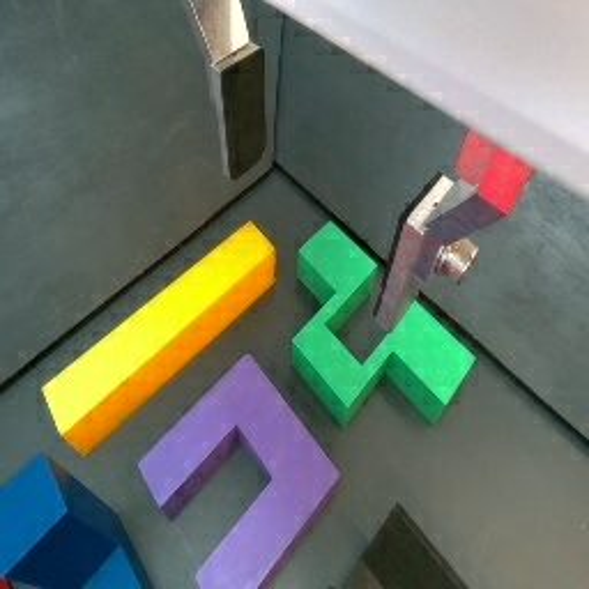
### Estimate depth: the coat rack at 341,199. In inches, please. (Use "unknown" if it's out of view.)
unknown

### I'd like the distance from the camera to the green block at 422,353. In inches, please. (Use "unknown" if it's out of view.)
It's roughly 11.4 inches from the lens.

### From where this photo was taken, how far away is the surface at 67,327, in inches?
That's 12.8 inches.

